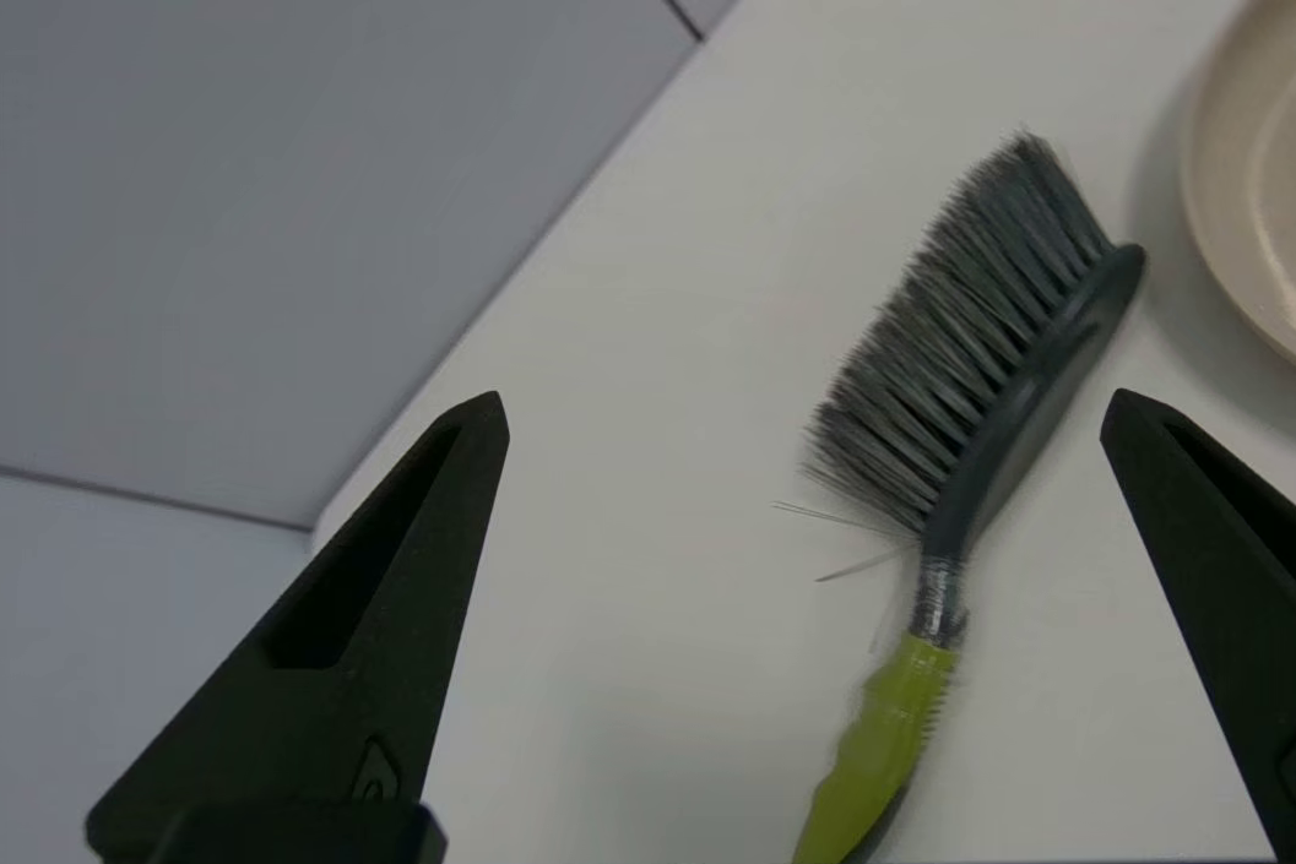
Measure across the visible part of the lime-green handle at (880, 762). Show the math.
Real span ~ 2.7 cm
Edges: (839, 743), (910, 776)
Span in pixels = sqrt((910 - 839)**2 + (776 - 743)**2) = 78 px
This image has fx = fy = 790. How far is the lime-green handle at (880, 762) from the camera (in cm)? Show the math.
Depth = focal length * real span / span in pixels = 790 * 2.7 / 78 = 27.3 cm
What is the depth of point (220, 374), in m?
0.443
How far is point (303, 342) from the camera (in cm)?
45.7
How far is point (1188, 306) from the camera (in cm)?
29.6
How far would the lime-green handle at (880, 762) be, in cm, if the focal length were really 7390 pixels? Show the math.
Depth = focal length * real span / span in pixels = 7390 * 2.7 / 78 = 255.8 cm
